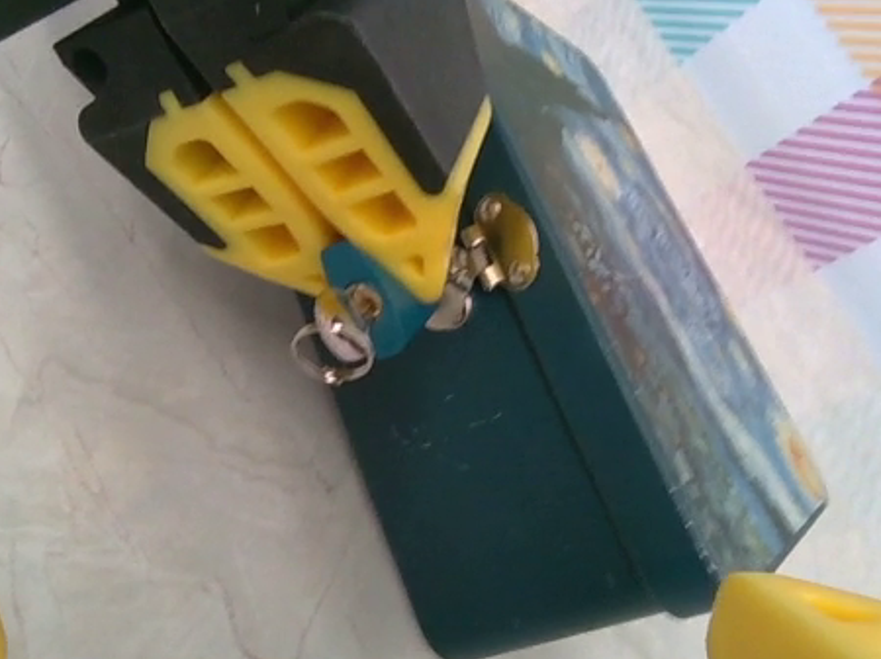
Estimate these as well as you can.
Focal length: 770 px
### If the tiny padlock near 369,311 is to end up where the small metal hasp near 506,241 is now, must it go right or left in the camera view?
Right.

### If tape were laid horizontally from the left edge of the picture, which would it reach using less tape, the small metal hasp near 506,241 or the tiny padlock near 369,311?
The tiny padlock.

